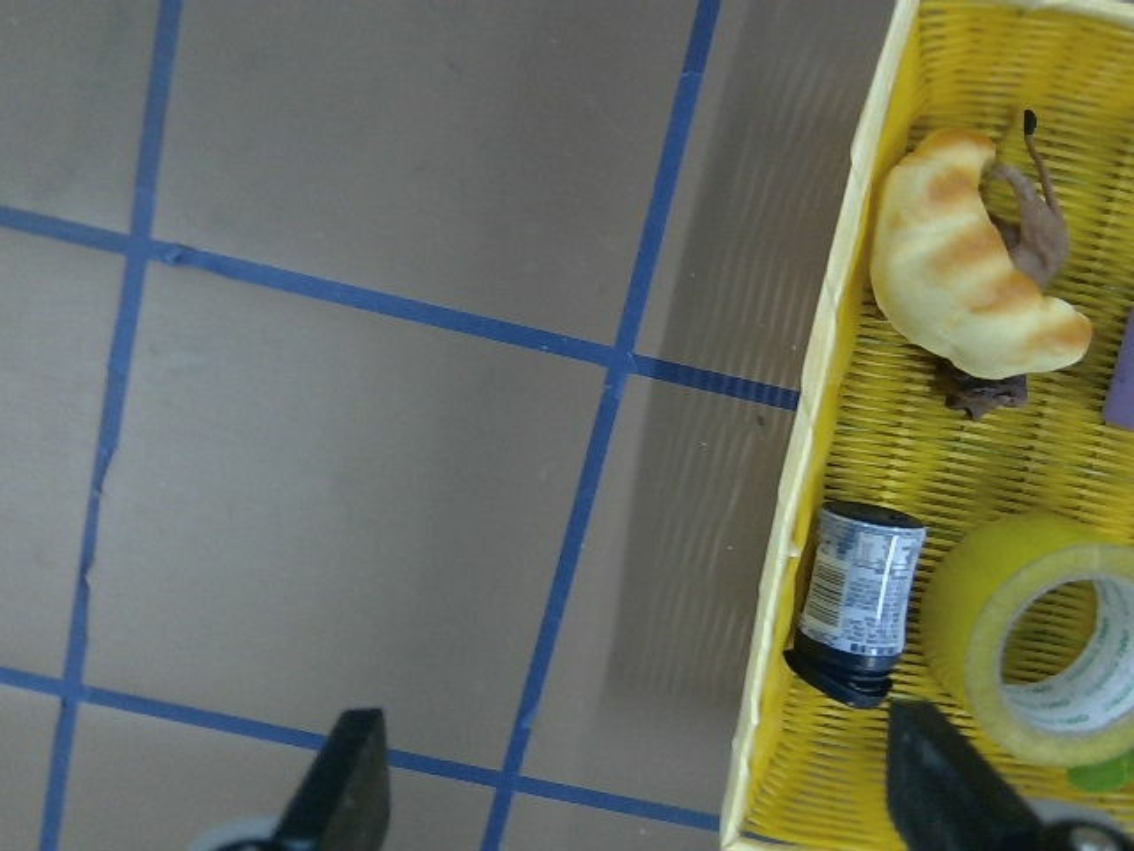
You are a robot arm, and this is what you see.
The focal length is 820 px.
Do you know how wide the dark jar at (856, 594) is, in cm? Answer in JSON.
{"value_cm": 4.5}
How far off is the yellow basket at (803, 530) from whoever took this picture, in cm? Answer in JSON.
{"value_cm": 37.1}
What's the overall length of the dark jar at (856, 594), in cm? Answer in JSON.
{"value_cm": 9.0}
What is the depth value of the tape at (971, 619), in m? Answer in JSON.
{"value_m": 0.378}
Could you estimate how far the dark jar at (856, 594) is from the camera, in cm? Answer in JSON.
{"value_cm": 37.1}
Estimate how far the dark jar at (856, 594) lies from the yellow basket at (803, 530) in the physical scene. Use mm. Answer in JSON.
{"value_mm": 38}
